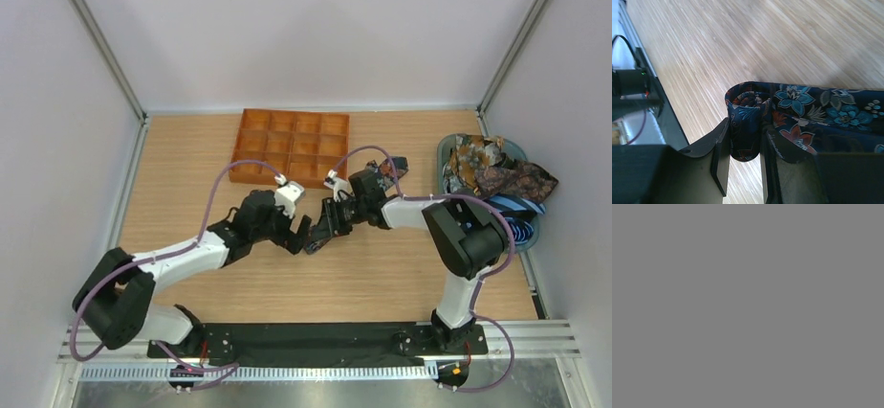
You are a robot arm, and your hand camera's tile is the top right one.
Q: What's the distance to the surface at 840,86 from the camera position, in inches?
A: about 4.8 inches
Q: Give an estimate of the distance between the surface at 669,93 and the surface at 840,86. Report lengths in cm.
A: about 33.0 centimetres
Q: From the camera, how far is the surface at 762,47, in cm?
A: about 16.6 centimetres
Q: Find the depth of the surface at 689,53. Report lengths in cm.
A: about 26.9 centimetres
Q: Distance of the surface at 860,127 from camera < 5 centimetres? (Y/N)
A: N
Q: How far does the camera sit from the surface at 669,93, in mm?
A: about 352 millimetres
